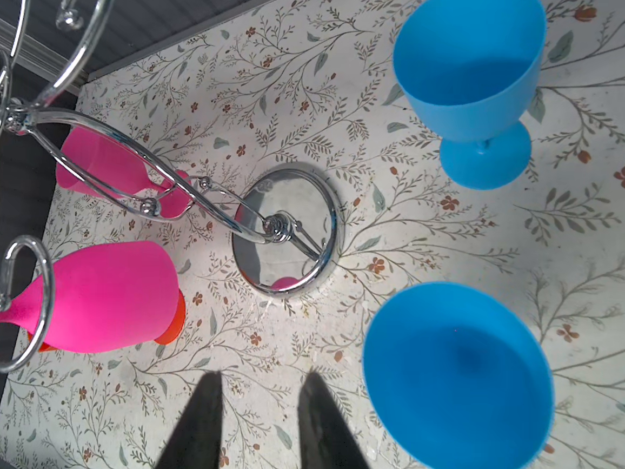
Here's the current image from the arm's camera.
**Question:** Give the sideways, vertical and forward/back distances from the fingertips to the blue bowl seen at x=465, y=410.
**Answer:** right: 13.2 cm, down: 13.6 cm, forward: 8.2 cm

